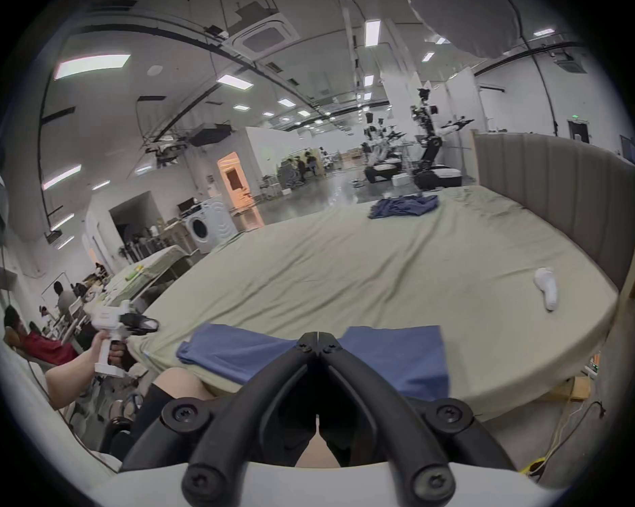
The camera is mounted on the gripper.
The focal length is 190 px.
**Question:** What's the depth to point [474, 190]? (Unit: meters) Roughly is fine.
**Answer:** Approx. 0.86 m

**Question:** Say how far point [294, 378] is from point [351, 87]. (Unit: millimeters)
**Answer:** Approx. 9012 mm

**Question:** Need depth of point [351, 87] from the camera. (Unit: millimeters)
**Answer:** Approx. 5831 mm

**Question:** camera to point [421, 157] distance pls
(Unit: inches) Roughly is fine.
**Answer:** Approx. 92 in

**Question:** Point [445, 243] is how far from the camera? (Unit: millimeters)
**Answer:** Approx. 542 mm

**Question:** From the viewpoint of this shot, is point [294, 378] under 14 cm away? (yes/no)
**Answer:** Yes

